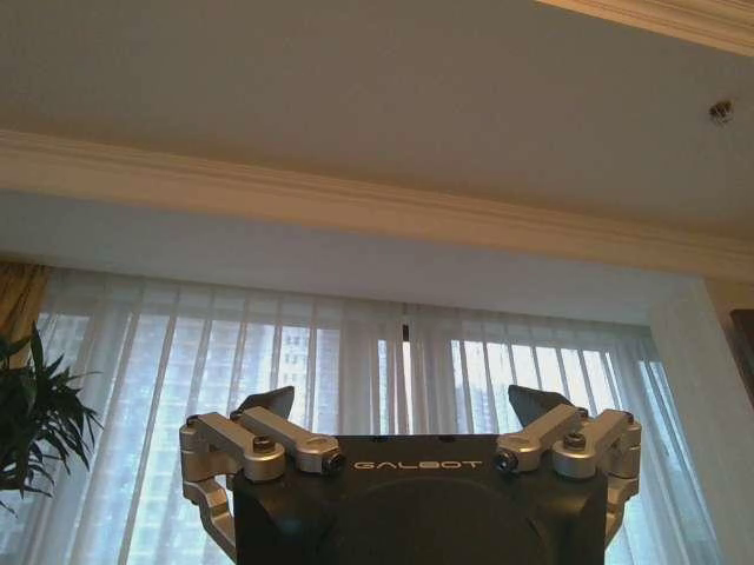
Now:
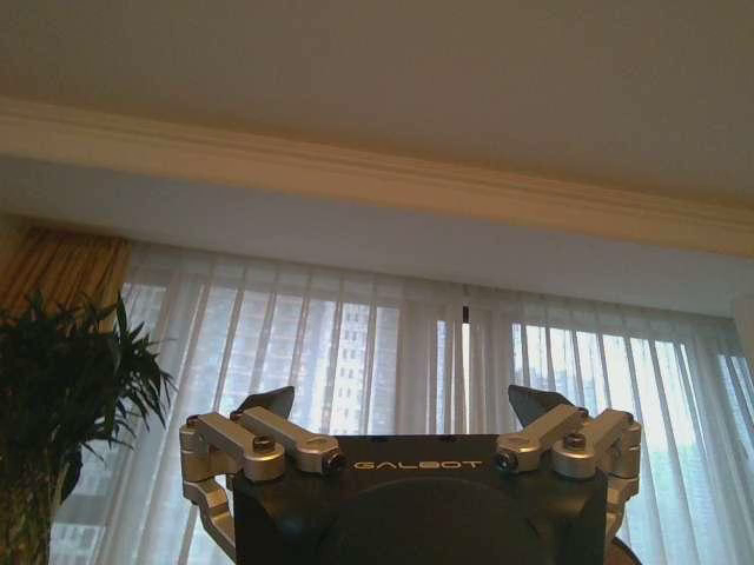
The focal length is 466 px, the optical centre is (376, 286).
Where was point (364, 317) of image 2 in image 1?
[304, 339]
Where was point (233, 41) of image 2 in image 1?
[161, 60]
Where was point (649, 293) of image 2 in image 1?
[576, 306]
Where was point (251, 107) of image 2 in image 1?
[181, 128]
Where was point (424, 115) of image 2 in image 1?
[359, 138]
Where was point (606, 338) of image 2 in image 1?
[539, 350]
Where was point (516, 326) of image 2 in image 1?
[455, 343]
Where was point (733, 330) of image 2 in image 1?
[650, 337]
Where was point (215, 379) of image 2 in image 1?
[146, 412]
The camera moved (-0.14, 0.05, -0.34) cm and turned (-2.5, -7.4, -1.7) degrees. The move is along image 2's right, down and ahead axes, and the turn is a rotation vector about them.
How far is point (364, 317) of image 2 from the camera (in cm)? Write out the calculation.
In image 1: (304, 339)
Lens distortion: small
Corrected for the turn = (304, 339) rotated by (2.5, 7.4, 1.7) degrees = (364, 317)
Shift in x = 364 - 364 = 0 px, too small to triangulate
Estimated depth: about 261.4 cm
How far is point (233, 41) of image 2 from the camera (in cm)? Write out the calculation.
In image 1: (161, 60)
Lens distortion: small
Corrected for the turn = (161, 60) rotated by (2.5, 7.4, 1.7) degrees = (233, 41)
Shift in x = 233 - 233 = 0 px, too small to triangulate
Estimated depth: about 149.6 cm
